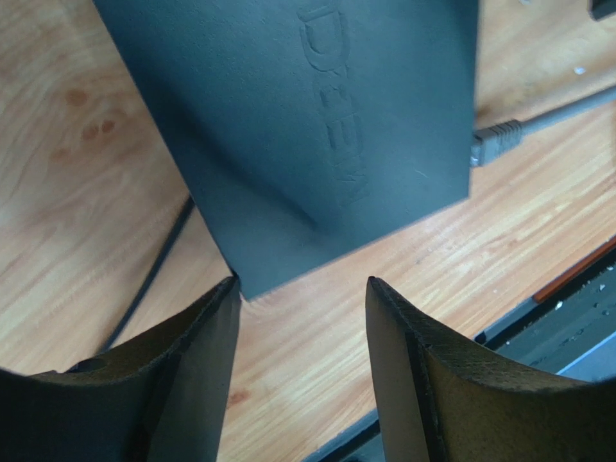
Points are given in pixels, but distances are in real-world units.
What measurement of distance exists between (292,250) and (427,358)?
77mm

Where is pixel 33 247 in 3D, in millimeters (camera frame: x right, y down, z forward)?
(-93, 6, 139)

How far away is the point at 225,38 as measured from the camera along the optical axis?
0.099 metres

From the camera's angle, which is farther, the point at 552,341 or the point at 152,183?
the point at 552,341

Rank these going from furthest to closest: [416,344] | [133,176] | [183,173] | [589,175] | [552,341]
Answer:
1. [552,341]
2. [589,175]
3. [133,176]
4. [183,173]
5. [416,344]

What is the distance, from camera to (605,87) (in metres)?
0.202

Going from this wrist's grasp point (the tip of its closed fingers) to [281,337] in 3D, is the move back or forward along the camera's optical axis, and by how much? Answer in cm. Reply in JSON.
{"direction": "forward", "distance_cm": 6.9}

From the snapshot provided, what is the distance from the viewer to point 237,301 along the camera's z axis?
0.137 meters

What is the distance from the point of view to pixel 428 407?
73mm

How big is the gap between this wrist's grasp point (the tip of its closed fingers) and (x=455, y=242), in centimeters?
11.5

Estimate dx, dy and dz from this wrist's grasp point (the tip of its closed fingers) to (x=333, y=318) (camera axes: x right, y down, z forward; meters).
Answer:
(0.016, 0.027, 0.076)

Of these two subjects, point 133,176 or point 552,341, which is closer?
point 133,176

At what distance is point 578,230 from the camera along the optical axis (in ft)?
0.890

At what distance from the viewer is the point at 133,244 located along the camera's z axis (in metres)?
0.153

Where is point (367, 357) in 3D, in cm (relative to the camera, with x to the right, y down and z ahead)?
(3.8, 8.0, 26.2)

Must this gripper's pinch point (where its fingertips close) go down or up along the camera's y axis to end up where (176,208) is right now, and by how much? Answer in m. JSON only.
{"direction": "up", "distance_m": 0.028}

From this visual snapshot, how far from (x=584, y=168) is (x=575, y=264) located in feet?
0.309

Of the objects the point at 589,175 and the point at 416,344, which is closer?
the point at 416,344

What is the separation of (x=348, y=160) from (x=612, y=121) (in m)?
0.173

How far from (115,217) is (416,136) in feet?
0.351

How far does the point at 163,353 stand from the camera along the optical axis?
78 mm

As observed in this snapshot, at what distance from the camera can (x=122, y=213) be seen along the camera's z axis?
0.473 ft

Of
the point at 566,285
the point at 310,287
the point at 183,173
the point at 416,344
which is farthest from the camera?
the point at 566,285

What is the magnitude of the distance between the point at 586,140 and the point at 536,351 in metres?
0.207

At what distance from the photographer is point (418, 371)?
80mm

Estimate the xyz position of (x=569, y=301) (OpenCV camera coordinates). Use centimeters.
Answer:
(20.6, 5.6, 32.7)

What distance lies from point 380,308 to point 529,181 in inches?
5.88
